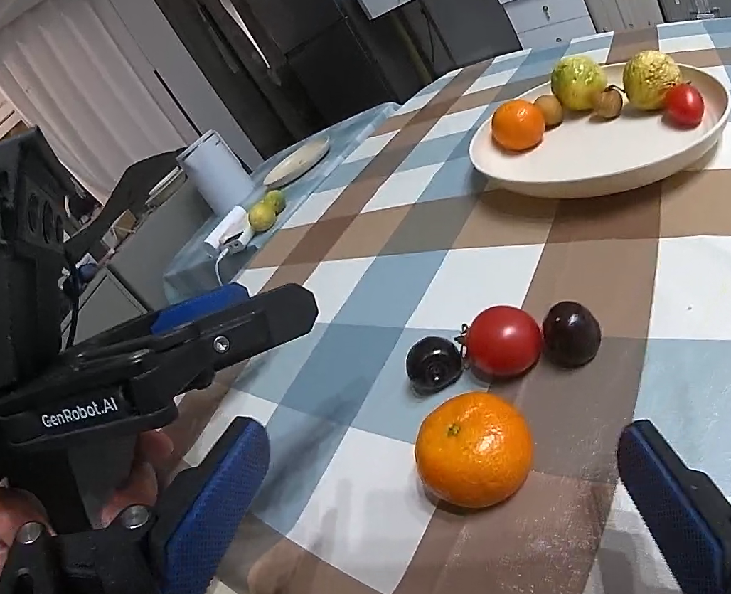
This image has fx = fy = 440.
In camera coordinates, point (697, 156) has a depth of 185 millimetres.
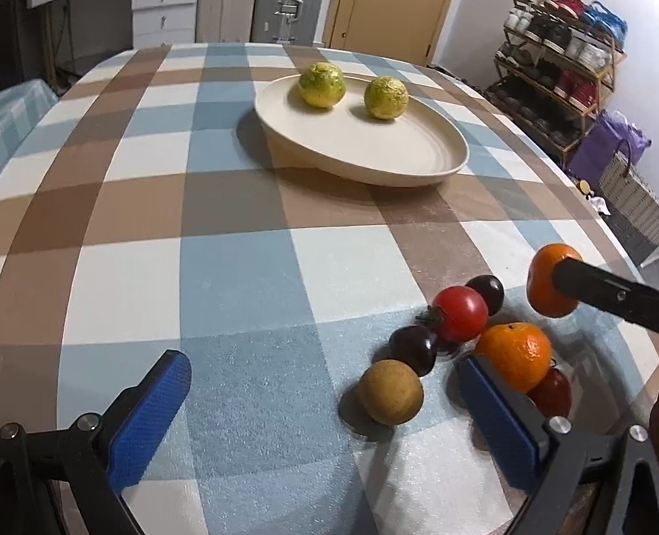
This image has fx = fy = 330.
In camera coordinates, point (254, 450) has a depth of 132 millimetres.
